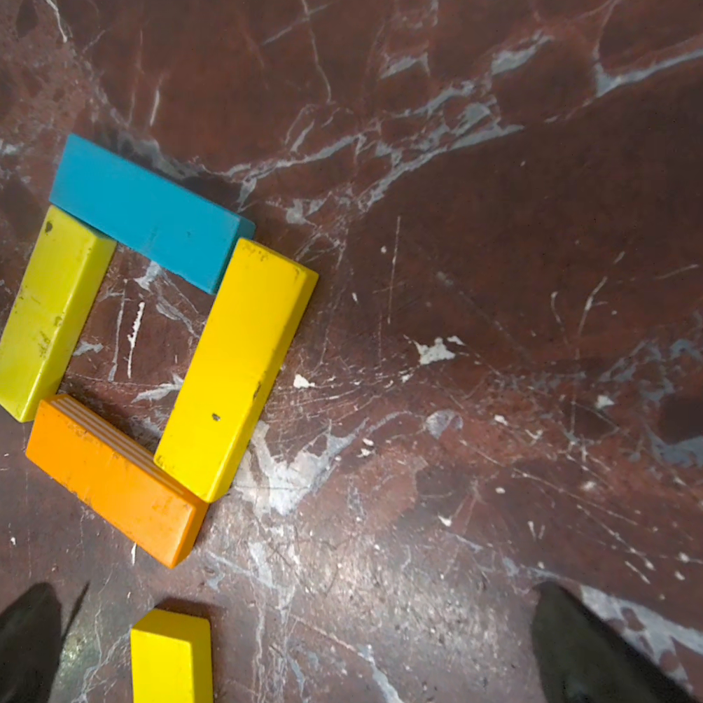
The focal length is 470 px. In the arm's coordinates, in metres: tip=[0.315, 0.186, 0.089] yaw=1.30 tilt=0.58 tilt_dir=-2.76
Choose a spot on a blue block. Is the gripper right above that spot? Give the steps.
Blue block: at (149, 216)
Spot straight below the gripper: (378, 480)
Error right in the picture ≈ -0.087 m
Error up in the picture ≈ 0.092 m
Picture right, in the arm's axes = (cos(yaw), sin(yaw)) = (cos(1.30), sin(1.30)) = (0.267, 0.964)
Picture up, in the arm's axes = (-sin(yaw), cos(yaw)) = (-0.964, 0.267)
Move = error right × picture right + error up × picture up = -0.087 × (0.267, 0.964) + 0.092 × (-0.964, 0.267) = (-0.112, -0.059) m
Target = tip + move = (0.315, 0.186) + (-0.112, -0.059) = (0.203, 0.127) m
Distance to move = √((-0.112)² + (-0.059)²) = 0.127 m
Lined up (within 0.02 m)? 0.127 ≥ 0.02, so no
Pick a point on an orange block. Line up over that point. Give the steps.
Orange block: at (117, 482)
Spot straight below the gripper: (378, 480)
Error right in the picture ≈ -0.106 m
Error up in the picture ≈ -0.009 m
Picture right, in the arm's axes = (cos(yaw), sin(yaw)) = (cos(1.30), sin(1.30)) = (0.267, 0.964)
Picture up, in the arm's axes = (-sin(yaw), cos(yaw)) = (-0.964, 0.267)
Move = error right × picture right + error up × picture up = -0.106 × (0.267, 0.964) + (-0.009) × (-0.964, 0.267) = (-0.020, -0.105) m
Target = tip + move = (0.315, 0.186) + (-0.020, -0.105) = (0.295, 0.081) m
Distance to move = √((-0.020)² + (-0.105)²) = 0.107 m
Lined up already (within 0.02 m)? 0.107 ≥ 0.02, so no
